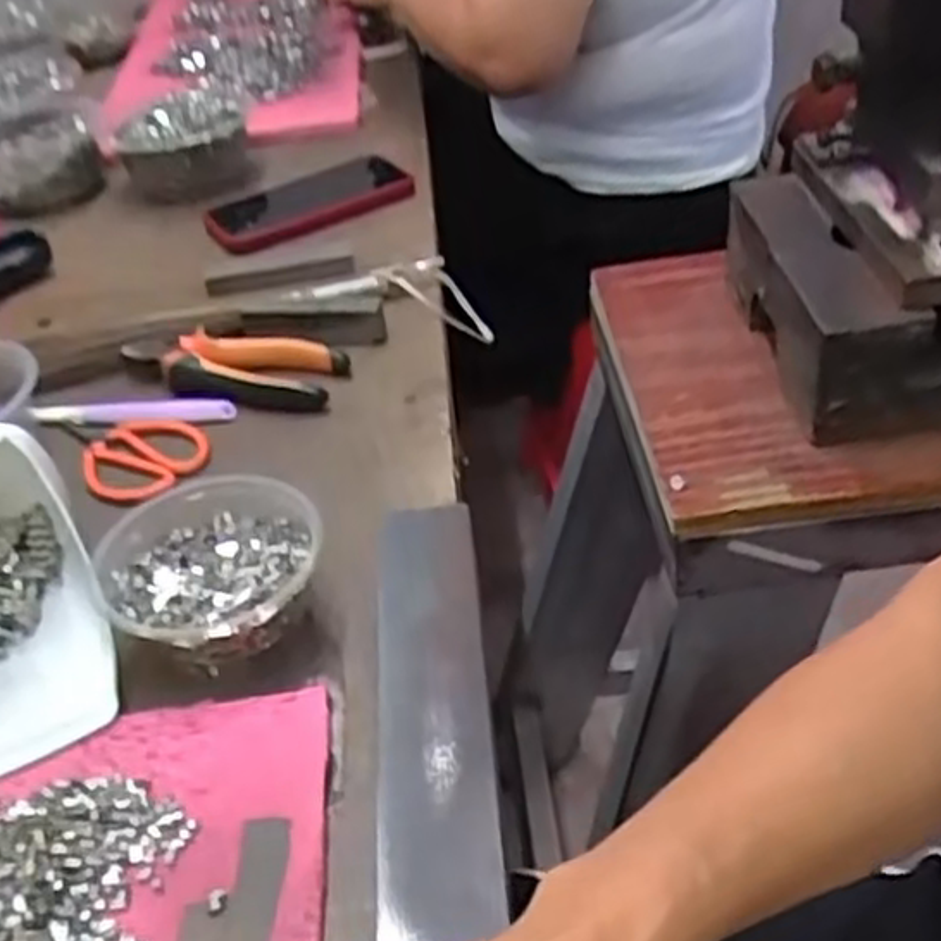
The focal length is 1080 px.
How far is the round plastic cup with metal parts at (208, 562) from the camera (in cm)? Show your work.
Edge pixels: (92, 562), (317, 562)
Physical size across the line of sight ≈ 10.8 cm
Size in the image = 317 - 92 = 225 px
Distance from the camera = focal length × physical size / size in the image = 1080 × 10.8 / 225 = 51.8 cm
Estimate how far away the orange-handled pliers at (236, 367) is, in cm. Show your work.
Edge pixels: (122, 358), (349, 375)
Physical size across the line of sight ≈ 14.7 cm
Size in the image = √((349 - 122)² + (375 - 358)²) = 228 px
Distance from the camera = focal length × physical size / size in the image = 1080 × 14.7 / 228 = 69.6 cm
